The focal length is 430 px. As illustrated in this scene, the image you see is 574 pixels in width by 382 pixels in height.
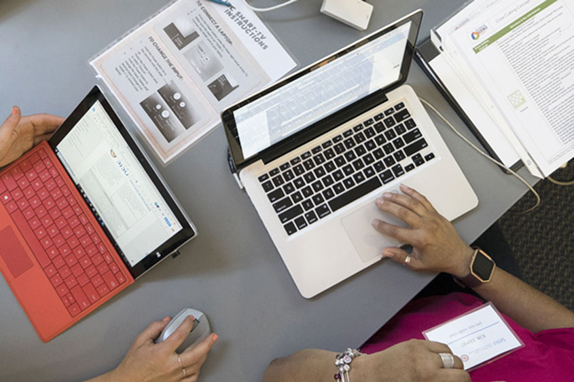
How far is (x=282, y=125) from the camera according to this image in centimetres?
78

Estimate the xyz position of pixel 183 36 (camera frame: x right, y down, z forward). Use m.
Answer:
(-0.22, -0.33, 0.92)

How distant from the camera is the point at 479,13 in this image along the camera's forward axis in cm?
90

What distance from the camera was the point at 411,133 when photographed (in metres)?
0.88

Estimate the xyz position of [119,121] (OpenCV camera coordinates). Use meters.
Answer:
(-0.30, -0.13, 0.77)

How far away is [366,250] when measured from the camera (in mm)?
851

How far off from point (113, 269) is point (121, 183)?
0.18m

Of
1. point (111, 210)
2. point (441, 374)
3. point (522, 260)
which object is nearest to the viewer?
point (441, 374)

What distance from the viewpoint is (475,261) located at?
876 mm

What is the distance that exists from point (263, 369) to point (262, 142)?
0.44 m

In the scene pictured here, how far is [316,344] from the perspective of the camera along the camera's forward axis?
0.85 metres

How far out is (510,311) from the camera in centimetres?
91

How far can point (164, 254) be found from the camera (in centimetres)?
79

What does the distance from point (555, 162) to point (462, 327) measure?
40cm

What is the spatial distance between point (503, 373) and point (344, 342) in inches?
12.8

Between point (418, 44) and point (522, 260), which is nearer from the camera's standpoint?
point (418, 44)

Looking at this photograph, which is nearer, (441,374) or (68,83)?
(441,374)

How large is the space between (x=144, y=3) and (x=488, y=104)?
0.78 meters

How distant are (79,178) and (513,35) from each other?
3.08 feet

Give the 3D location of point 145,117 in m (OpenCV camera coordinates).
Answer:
(-0.30, -0.15, 0.89)

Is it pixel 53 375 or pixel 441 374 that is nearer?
pixel 441 374

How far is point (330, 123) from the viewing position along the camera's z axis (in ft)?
2.79

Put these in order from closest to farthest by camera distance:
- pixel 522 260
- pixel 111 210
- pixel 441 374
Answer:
1. pixel 441 374
2. pixel 111 210
3. pixel 522 260
